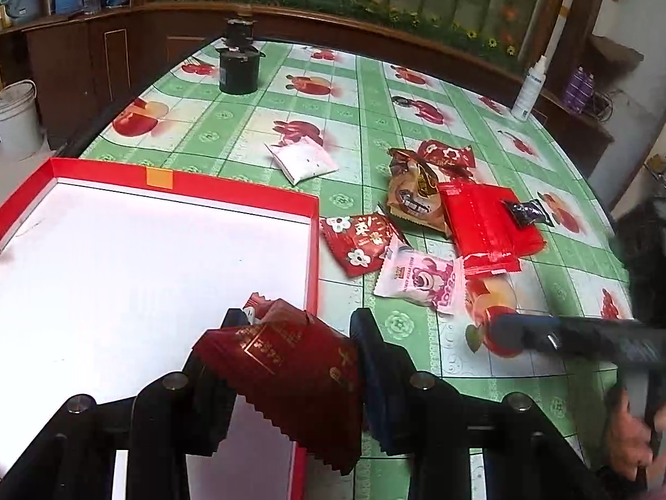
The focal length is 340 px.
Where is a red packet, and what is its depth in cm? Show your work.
Position in the image: (357, 240)
Endpoints: (329, 247), (389, 243)
Size in pixels = √((389 - 329)² + (247 - 243)²) = 60 px
Actual size ≈ 4.9 cm
Distance = focal length · actual size / size in pixels = 340 · 4.9 / 60 = 27.8 cm
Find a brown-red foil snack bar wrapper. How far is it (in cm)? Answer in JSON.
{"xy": [288, 363], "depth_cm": 7.7}
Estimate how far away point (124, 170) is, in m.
0.26
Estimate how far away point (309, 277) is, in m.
0.23
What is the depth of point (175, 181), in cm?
26.7
